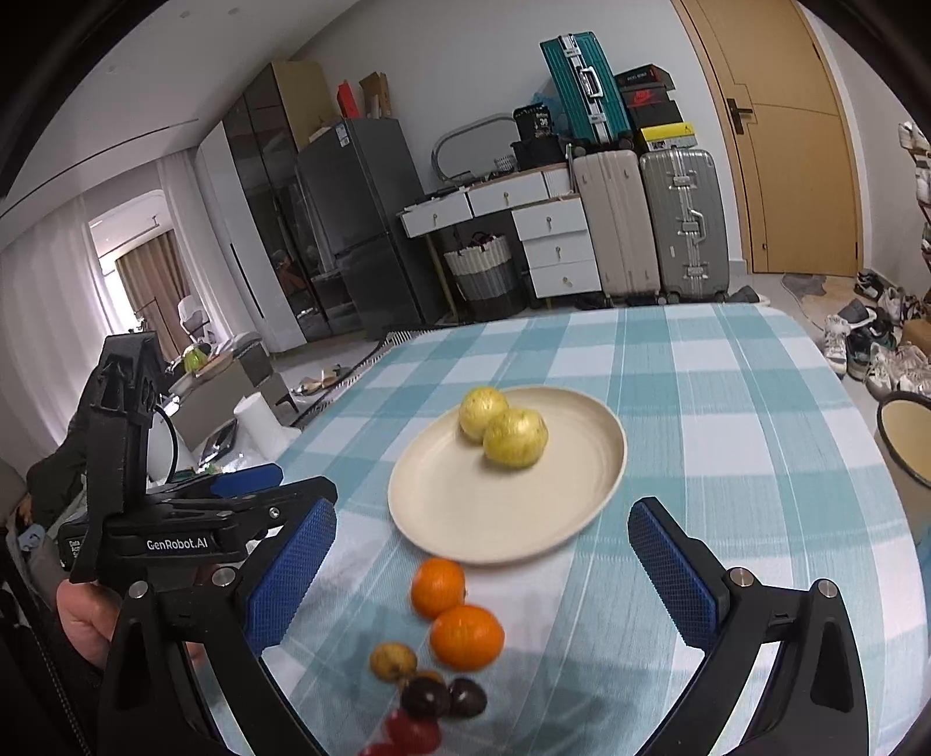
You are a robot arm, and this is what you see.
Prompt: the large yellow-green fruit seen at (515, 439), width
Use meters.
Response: 0.048 metres

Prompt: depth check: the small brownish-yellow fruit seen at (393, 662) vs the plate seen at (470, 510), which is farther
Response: the plate

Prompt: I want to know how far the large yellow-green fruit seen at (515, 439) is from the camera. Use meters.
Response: 0.265 metres

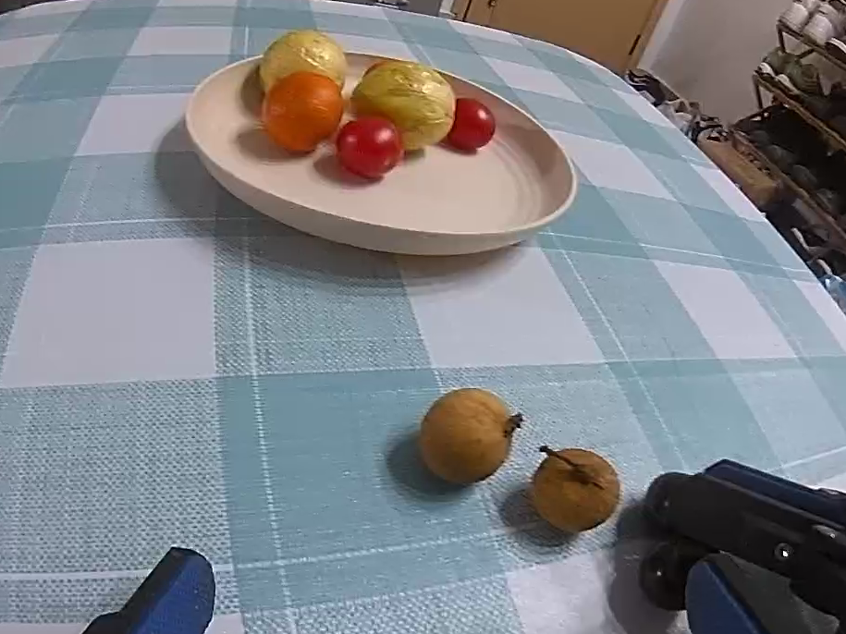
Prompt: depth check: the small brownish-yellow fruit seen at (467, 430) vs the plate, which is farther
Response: the plate

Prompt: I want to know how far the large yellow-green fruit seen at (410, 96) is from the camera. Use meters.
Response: 0.248 metres

